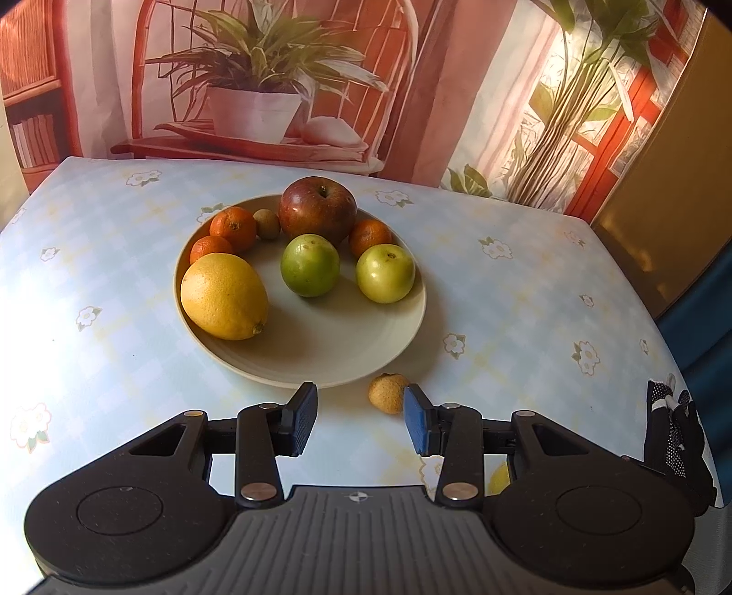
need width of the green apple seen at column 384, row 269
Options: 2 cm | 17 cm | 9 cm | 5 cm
5 cm
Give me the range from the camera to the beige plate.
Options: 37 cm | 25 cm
25 cm
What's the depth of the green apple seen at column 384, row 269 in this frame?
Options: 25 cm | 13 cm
25 cm
